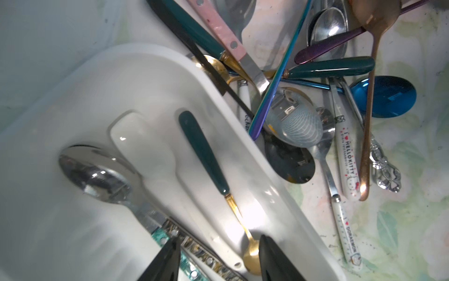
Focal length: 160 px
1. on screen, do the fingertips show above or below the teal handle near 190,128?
below
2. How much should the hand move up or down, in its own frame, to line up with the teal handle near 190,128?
up 1.5 inches
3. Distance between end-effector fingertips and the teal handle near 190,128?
3.6 inches
